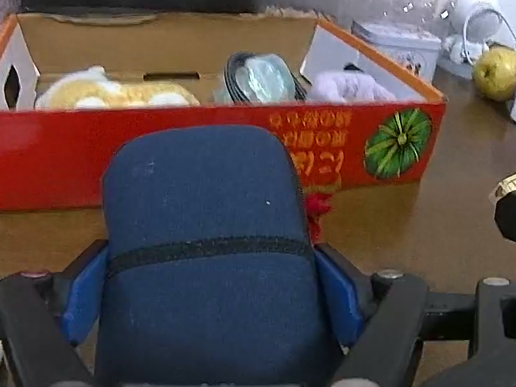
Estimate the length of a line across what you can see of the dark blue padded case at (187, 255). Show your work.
Real span ~ 6.2 cm
Edges: (106, 255), (315, 255)
Span in the image = 315 - 106 = 209 px
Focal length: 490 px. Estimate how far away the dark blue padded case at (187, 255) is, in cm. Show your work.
Depth = focal length * real span / span in the image = 490 * 6.2 / 209 = 14.5 cm
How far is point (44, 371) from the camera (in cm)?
6.4
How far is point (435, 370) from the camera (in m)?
0.195
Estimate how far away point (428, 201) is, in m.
0.339
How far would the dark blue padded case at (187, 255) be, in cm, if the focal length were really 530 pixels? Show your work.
Depth = focal length * real span / span in the image = 530 * 6.2 / 209 = 15.7 cm
